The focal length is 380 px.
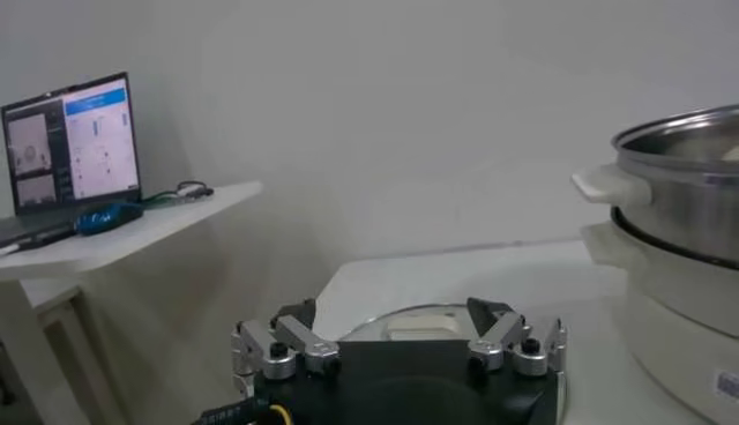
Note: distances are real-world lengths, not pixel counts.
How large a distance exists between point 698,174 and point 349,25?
22.84 inches

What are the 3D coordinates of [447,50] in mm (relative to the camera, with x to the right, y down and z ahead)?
(126, -281, 641)

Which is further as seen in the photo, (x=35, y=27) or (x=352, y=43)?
(x=35, y=27)

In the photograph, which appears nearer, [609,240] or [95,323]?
[609,240]

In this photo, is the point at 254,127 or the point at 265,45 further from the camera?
the point at 254,127

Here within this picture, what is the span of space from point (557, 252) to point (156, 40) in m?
0.877

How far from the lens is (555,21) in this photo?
590mm

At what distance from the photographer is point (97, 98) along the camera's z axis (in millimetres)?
763

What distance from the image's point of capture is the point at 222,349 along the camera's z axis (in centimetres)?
97.6

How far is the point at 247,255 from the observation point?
869mm

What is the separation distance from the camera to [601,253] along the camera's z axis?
1.105 feet

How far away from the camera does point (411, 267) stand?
0.700 m

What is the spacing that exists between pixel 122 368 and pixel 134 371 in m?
0.042

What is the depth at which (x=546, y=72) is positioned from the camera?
61.4 cm

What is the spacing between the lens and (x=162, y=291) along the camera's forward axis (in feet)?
3.186

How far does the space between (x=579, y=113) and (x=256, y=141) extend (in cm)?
60.0

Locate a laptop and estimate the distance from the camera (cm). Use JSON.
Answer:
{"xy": [72, 150], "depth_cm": 79.0}

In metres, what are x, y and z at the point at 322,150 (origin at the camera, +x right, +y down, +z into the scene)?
(-0.099, -0.129, 0.749)
